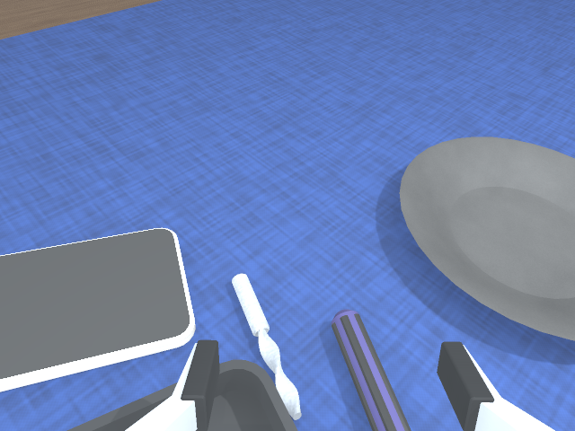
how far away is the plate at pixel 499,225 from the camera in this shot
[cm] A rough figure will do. ~27 cm.
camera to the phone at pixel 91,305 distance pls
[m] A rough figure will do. ~0.21 m.
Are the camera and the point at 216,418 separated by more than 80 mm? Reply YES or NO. YES.
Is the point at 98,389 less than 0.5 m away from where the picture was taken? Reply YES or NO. YES.
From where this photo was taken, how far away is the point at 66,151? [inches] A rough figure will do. ~12 in.
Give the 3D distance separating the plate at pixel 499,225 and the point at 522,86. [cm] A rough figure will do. ~21 cm.
